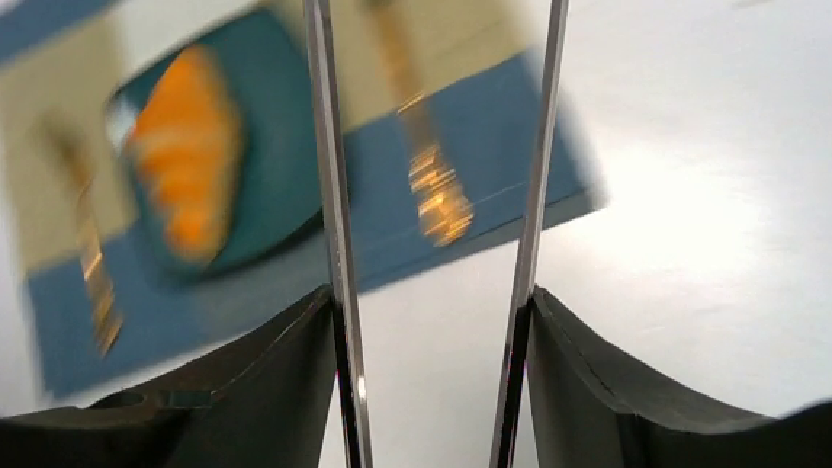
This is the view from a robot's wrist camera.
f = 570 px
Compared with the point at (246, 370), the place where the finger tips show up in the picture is higher.
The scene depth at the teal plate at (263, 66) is 42 cm.
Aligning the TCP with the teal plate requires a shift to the left.
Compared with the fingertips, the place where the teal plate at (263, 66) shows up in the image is higher.
